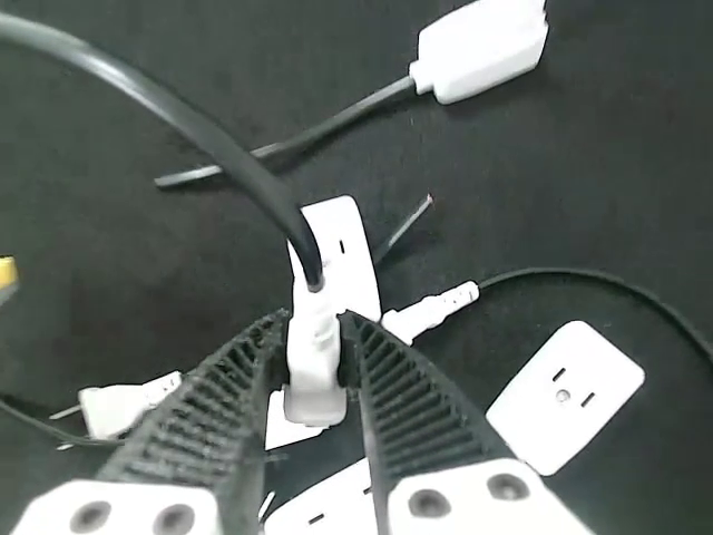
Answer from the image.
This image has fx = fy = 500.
lens-to-surface at (481,404) distance (inches): 7.6
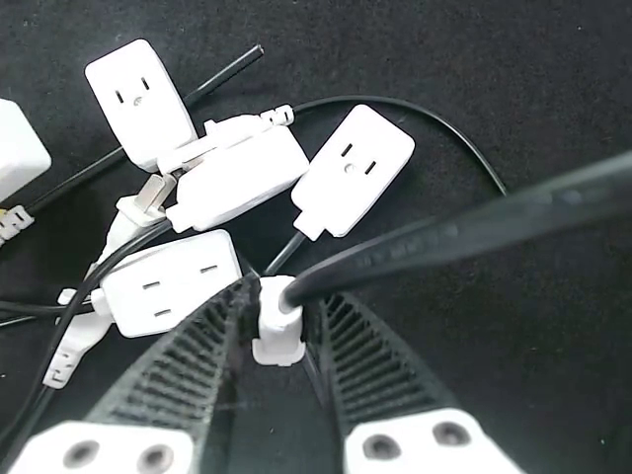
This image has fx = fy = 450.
lens-to-surface at (40,409) distance (inches): 7.2
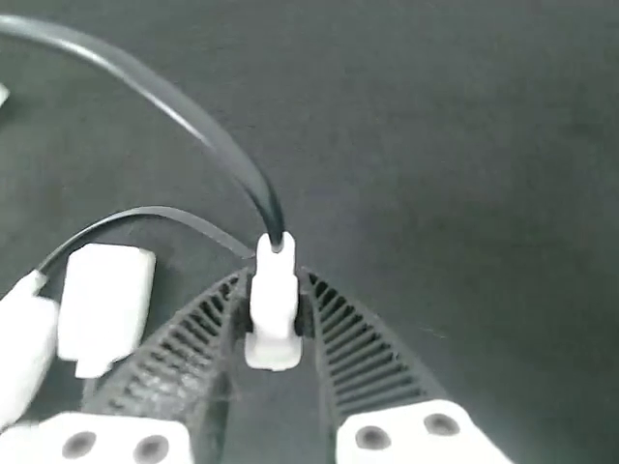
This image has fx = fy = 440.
lens-to-surface at (107,211) distance (inches): 9.1
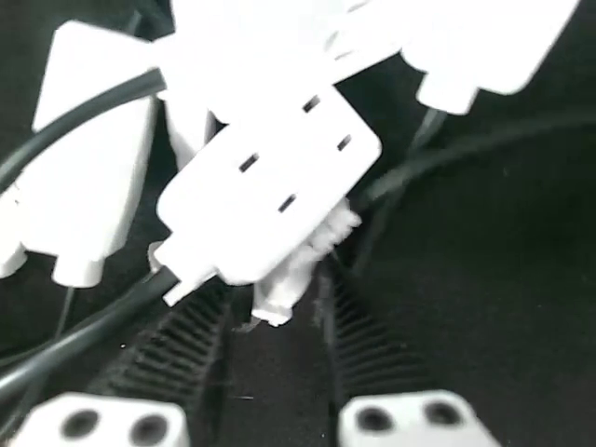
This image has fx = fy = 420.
lens-to-surface at (203,69) distance (inches): 3.6
